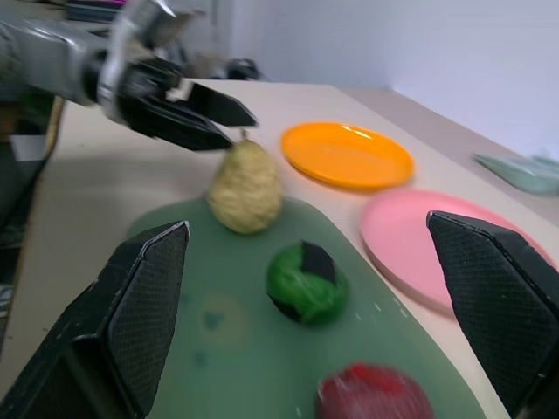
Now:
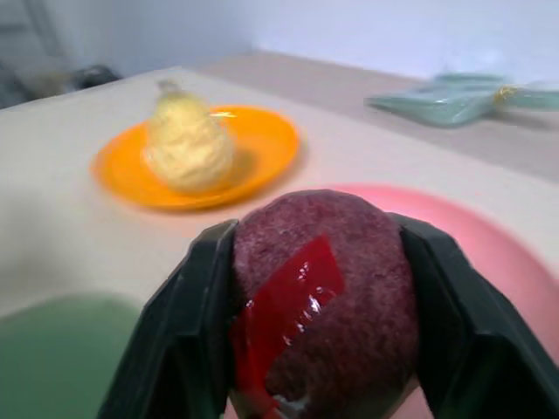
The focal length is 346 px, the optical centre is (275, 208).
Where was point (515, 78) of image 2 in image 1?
out of view
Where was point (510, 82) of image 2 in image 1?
out of view
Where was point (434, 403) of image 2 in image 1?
on the gripper
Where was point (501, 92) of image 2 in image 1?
out of view
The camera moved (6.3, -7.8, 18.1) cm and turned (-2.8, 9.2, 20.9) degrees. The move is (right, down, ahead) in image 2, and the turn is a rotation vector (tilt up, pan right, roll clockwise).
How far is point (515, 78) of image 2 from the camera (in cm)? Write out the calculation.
Match in image 1: out of view, so can't triangulate
Estimated depth: about 42.0 cm
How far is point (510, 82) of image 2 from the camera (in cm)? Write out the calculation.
Match in image 1: out of view, so can't triangulate
Estimated depth: about 42.6 cm
